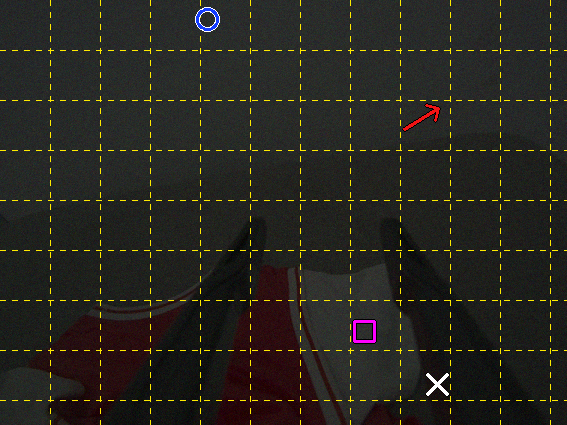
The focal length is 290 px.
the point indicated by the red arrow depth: 588 mm
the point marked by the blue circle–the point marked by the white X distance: 653 mm
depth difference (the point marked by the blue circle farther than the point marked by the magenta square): 309 mm
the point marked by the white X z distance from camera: 60 mm
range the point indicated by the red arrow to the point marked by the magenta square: 550 mm
